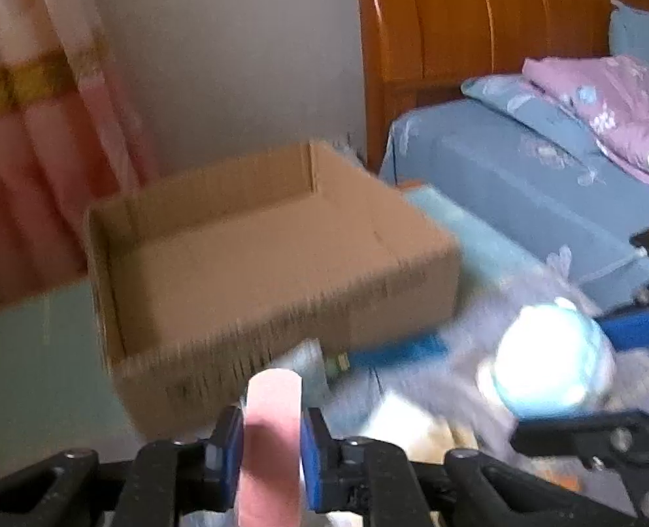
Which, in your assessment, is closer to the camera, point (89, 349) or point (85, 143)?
point (89, 349)

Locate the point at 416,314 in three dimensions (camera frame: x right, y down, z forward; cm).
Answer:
(6.7, 3.6, 34.9)

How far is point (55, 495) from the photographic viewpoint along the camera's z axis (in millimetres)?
66

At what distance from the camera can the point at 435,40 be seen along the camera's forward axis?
1106mm

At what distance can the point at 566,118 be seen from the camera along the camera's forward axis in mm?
955

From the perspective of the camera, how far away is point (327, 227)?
48.5cm

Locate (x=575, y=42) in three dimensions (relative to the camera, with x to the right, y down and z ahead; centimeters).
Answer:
(82.8, -72.8, 131.5)

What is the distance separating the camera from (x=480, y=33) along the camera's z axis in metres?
1.159

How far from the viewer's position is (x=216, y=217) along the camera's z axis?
506 millimetres

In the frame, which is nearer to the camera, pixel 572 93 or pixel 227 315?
pixel 227 315

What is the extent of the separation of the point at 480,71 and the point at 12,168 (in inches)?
44.50

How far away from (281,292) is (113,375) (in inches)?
6.98

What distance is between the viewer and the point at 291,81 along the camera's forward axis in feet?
3.870

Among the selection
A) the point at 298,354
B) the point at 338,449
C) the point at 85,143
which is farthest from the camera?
the point at 85,143

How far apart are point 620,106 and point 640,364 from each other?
83.0 centimetres

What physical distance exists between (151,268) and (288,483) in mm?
344

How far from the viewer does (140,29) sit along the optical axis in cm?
93.8

